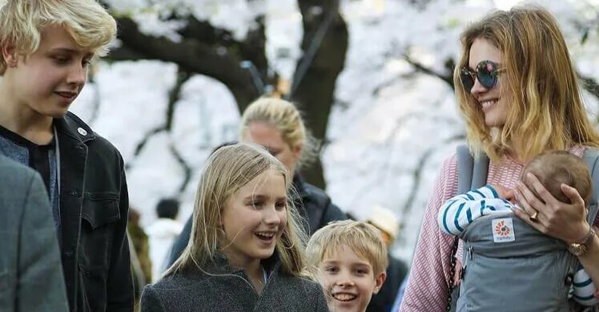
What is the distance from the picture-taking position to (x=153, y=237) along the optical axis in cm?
1203

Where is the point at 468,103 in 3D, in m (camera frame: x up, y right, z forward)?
(0.17, 0.55, 4.06)

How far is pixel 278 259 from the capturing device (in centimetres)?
415

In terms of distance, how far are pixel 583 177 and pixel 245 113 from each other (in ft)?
9.39

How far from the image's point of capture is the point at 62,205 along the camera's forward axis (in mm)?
3545

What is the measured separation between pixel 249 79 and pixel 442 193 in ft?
34.3

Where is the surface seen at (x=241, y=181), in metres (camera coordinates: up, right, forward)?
(-0.08, -0.19, 4.09)

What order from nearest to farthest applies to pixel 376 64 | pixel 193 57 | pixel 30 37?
pixel 30 37
pixel 193 57
pixel 376 64

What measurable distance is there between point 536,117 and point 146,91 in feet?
67.1

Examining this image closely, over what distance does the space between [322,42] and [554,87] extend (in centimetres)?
1145

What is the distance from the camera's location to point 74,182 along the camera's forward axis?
3.59 metres

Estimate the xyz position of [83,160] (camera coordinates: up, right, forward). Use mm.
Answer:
(-12, -626, 3636)

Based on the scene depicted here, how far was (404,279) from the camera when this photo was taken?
9036 mm

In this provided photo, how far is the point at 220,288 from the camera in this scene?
13.0ft

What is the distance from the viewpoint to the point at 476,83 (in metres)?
3.94

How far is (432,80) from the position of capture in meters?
26.6

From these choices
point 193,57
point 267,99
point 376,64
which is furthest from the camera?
point 376,64

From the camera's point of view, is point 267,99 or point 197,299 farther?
point 267,99

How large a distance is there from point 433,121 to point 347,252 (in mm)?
20788

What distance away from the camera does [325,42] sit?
601 inches

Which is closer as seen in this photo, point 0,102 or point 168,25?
point 0,102

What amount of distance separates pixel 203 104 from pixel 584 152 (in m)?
21.7

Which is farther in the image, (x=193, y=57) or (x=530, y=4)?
(x=193, y=57)
